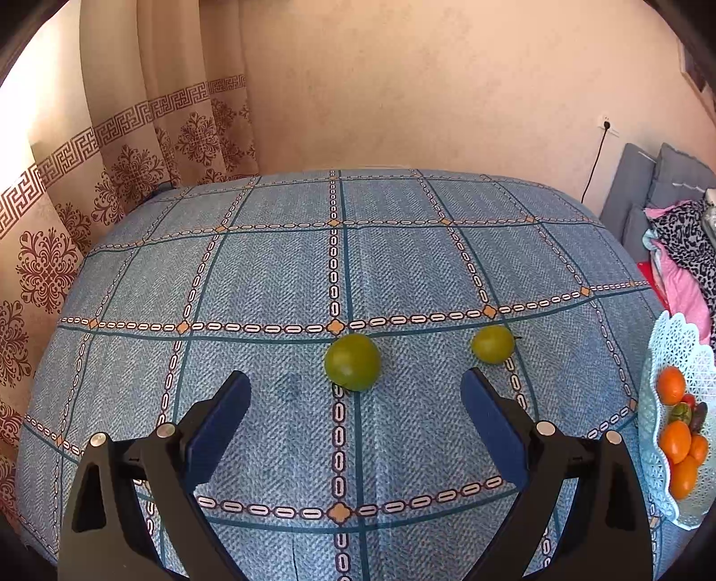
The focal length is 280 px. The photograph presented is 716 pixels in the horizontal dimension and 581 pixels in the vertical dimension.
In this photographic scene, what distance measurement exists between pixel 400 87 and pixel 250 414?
101.7 centimetres

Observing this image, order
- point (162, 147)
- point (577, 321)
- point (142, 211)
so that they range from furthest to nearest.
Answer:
point (162, 147) → point (142, 211) → point (577, 321)

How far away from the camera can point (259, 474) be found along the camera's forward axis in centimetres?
13.2

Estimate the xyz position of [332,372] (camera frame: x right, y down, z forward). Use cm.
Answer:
(-1.4, 4.6, 15.9)

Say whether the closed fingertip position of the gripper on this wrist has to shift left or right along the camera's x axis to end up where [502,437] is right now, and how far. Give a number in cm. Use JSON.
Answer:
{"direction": "right", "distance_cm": 4.9}

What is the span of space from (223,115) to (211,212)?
2.322ft

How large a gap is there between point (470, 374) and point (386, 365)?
8.5 cm

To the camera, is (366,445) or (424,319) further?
(424,319)

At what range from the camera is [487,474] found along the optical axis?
130 millimetres

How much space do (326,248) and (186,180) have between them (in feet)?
1.819

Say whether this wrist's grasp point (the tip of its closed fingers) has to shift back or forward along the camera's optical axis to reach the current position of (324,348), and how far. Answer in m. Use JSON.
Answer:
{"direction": "forward", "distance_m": 0.063}

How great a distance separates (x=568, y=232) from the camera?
0.282 metres

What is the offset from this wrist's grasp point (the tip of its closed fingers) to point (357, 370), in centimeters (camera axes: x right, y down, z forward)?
(0.1, 0.9, 2.5)

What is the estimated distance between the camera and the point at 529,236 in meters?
0.280

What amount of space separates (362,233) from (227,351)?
0.566 ft

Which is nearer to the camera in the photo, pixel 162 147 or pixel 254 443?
pixel 254 443

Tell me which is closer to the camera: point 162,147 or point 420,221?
point 420,221

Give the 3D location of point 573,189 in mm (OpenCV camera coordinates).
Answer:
(1063, -515, 957)

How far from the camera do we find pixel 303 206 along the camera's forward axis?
1.045 feet

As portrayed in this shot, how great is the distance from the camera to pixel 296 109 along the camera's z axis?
0.806m

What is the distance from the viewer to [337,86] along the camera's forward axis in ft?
2.455

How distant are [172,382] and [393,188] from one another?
1.117ft

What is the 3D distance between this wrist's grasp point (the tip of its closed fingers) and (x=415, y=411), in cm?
6.4

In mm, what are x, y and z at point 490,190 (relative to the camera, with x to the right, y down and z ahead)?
(204, -159, 360)

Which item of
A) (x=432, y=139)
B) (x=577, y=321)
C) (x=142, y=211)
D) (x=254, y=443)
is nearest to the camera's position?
(x=254, y=443)

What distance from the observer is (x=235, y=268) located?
238 mm

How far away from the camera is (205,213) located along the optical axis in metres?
0.308
